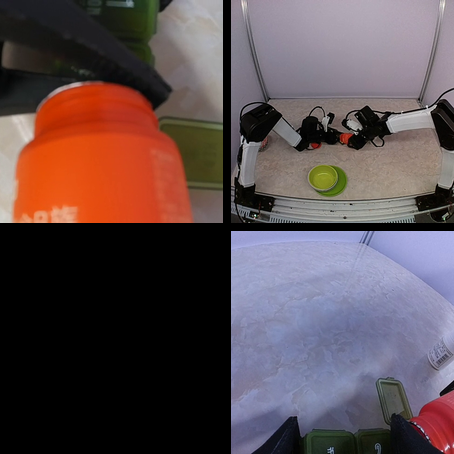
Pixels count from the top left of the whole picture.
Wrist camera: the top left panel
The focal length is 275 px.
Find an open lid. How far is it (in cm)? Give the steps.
Pixel: (202, 153)
Endpoints: (197, 188), (204, 120)
Size in the image = sqrt((204 - 197)**2 + (188 - 120)**2) = 68 px
Real size ~ 2.9 cm
Depth = focal length * real size / size in the image = 275 * 2.9 / 68 = 11.7 cm
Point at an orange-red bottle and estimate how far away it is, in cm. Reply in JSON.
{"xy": [102, 188], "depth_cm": 5.6}
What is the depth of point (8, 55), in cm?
14.3
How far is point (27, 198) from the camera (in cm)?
6.2
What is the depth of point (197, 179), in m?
0.111
